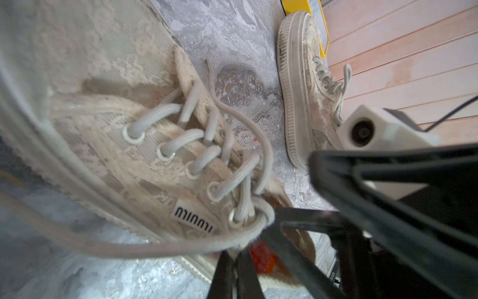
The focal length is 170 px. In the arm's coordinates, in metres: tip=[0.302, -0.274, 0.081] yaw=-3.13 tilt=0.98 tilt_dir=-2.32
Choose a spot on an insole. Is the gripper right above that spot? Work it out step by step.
Insole: at (261, 256)
Where the gripper would land: (179, 228)
Error right in the picture ≈ 0.005 m
Error up in the picture ≈ -0.002 m
Picture right, in the arm's axes = (cos(yaw), sin(yaw)) = (cos(-3.13), sin(-3.13)) = (-1.000, -0.012)
Picture up, in the arm's axes = (-sin(yaw), cos(yaw)) = (0.012, -1.000)
Move = error right × picture right + error up × picture up = 0.005 × (-1.000, -0.012) + (-0.002) × (0.012, -1.000) = (-0.005, 0.002) m
Goal = tip + move = (0.302, -0.274) + (-0.005, 0.002) = (0.297, -0.272) m
Distance to move = √((-0.005)² + 0.002²) = 0.005 m
Lined up (within 0.02 m)? 0.005 < 0.02, so yes
